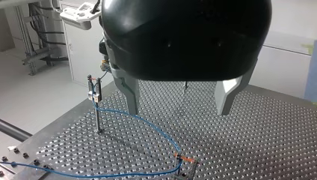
Give me the range from the camera to the post at [96, 119]. In mm, please. -> 600 mm
How much further away from here is the point at [275, 67] than the clip at [93, 92]? In mm, please. -> 697 mm
Depth reading at the point at [213, 127]? In mm, please. -> 675 mm
What depth does the camera see the point at [145, 142] at? In mm, please. -> 605 mm
Quick one: depth of the point at [34, 166]? In mm, please. -> 510 mm
Camera-wise, the point at [17, 133] or the point at [68, 95], which is closer? -> the point at [17, 133]
Is the point at [96, 83] more distant from the camera than 400 mm? -> yes
I want to know how far the clip at [93, 92] is from the point at [68, 95]. In mm, please. -> 1534 mm
